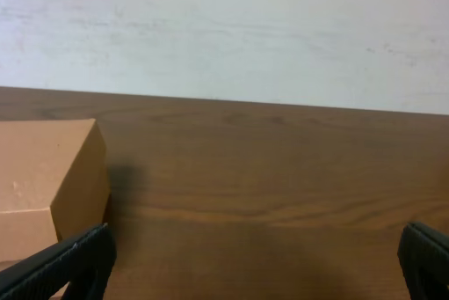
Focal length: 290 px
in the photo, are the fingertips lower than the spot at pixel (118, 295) no
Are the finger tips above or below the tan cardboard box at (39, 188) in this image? below
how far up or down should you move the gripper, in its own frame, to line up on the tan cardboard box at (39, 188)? 42 mm down
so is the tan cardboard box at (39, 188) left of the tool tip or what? yes
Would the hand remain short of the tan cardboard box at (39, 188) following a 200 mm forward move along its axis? no
